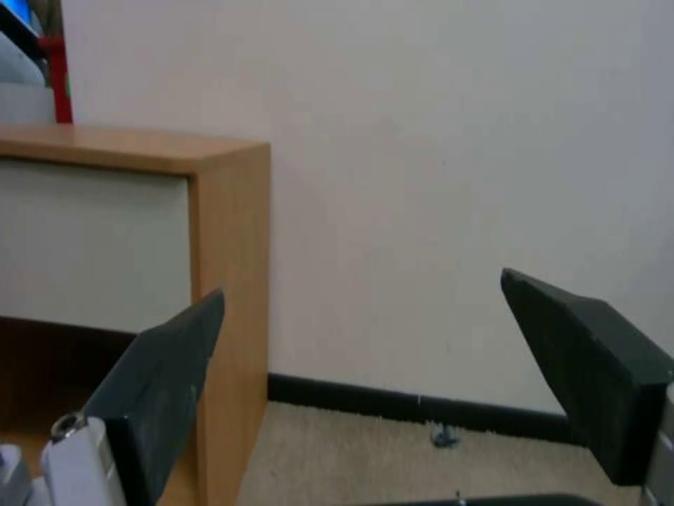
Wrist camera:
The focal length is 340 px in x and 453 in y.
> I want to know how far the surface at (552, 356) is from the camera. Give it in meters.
around 0.102 meters
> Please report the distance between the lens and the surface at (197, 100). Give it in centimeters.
around 68.4 centimeters
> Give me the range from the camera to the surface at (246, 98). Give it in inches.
around 26.6 inches
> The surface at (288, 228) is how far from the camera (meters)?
around 0.736 meters
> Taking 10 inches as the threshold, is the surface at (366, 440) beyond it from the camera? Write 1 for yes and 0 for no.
1
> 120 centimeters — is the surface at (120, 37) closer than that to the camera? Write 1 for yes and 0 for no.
1
